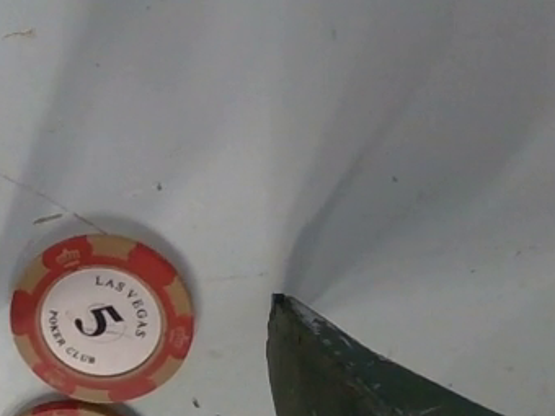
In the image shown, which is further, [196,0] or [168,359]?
[168,359]

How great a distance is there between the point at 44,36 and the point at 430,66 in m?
0.07

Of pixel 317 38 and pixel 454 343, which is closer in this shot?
pixel 317 38

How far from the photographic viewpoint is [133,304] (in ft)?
0.48

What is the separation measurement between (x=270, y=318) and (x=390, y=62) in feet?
0.18

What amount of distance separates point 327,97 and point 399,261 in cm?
3.8

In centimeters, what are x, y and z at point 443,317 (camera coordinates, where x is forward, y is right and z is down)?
(15.9, 3.4, 2.3)

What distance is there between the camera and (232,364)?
6.18 inches

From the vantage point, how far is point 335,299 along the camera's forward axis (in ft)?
0.51

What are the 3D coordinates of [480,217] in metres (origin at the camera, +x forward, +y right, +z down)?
(0.153, 0.040, 0.002)

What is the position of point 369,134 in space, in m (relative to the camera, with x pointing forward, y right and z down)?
(0.144, 0.017, -0.014)

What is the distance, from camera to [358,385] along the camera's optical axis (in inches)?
3.80

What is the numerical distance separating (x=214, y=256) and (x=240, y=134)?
2.7 cm

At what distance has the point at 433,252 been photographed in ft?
0.51

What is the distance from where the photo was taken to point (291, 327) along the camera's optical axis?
127 millimetres

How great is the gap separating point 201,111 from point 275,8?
0.076ft

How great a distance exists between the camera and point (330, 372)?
10.2cm

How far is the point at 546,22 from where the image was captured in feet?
0.46

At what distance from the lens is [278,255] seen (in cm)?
15.0

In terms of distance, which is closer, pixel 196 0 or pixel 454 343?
pixel 196 0
